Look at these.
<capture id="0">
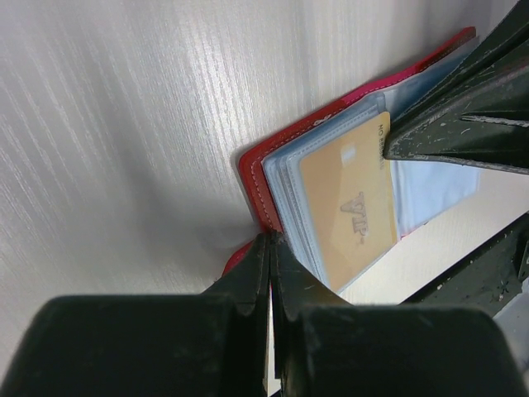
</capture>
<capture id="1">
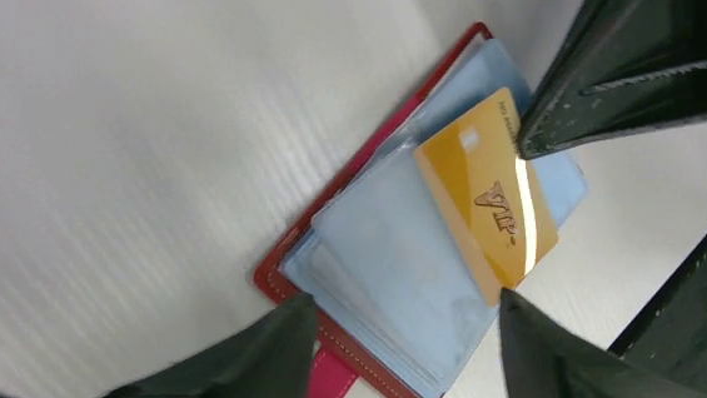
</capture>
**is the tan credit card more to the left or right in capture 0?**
Right.

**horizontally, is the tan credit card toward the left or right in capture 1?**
Right.

